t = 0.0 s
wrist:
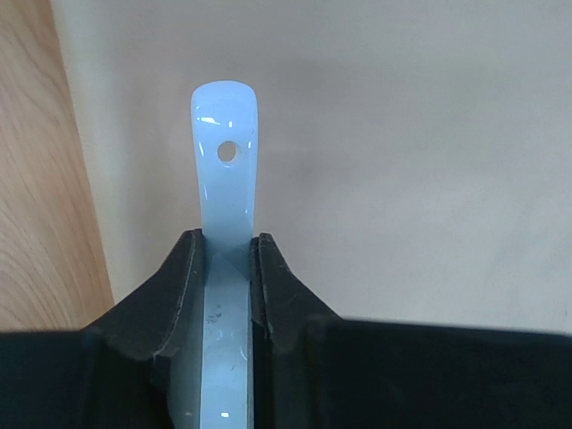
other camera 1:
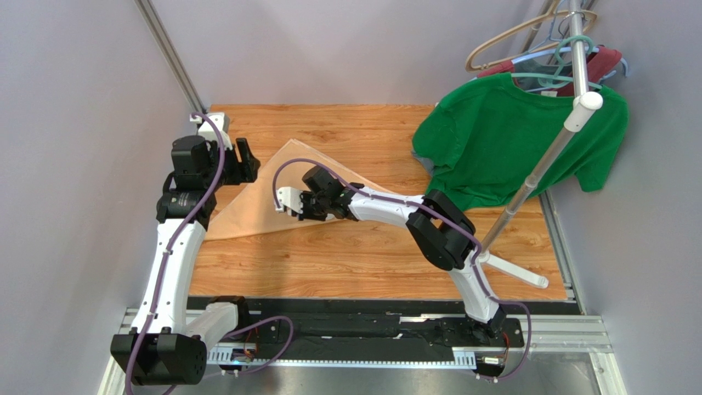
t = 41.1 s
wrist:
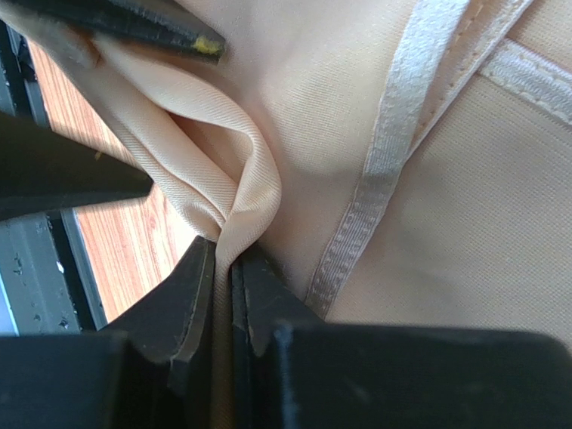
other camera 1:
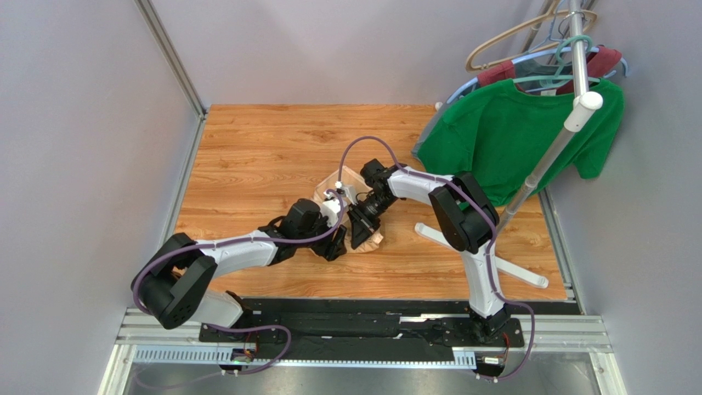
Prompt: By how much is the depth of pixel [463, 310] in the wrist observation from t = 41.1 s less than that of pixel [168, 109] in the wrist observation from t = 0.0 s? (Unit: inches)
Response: 1.6

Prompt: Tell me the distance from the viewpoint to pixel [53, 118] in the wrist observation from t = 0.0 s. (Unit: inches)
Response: 5.8

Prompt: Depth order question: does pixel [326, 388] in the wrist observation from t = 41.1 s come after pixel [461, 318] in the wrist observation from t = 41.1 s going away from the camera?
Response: No

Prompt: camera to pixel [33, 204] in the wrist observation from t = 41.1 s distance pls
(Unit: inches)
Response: 4.4

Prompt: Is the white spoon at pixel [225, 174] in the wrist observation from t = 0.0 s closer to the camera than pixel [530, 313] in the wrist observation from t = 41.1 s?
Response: No

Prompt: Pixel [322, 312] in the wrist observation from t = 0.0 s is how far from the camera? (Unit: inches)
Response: 3.5

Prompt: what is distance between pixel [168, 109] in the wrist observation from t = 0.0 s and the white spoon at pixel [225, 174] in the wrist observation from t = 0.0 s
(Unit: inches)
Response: 1.7

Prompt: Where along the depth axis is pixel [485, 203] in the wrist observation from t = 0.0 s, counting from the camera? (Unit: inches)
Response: 8.9

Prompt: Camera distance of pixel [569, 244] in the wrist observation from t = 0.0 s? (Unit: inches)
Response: 9.9

